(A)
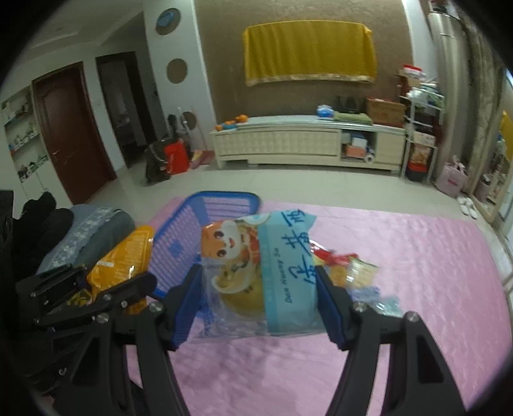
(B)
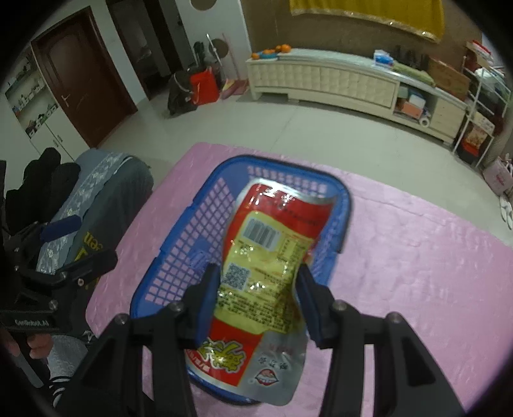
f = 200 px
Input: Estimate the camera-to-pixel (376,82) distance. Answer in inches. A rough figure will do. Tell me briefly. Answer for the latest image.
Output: That's 34 inches.
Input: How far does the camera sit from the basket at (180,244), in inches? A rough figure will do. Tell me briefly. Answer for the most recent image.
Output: Estimated at 9 inches.
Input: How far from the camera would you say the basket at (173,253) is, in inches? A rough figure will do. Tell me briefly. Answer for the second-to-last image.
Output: Approximately 15 inches.
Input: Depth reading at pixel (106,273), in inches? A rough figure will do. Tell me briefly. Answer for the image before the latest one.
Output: Its depth is about 5 inches.
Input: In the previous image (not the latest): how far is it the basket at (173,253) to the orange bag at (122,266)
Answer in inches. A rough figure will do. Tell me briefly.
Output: They're about 10 inches apart.
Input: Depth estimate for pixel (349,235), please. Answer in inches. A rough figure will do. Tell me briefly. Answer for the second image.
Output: That's 12 inches.
